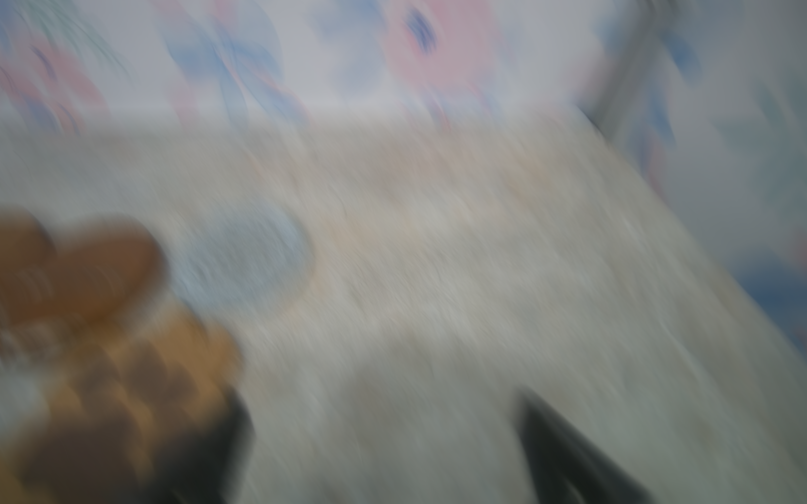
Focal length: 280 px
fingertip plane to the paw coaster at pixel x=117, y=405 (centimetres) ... 4.5
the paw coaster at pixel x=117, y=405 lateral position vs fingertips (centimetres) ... 14.6 to the left
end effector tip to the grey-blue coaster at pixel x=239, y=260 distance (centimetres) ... 17.4
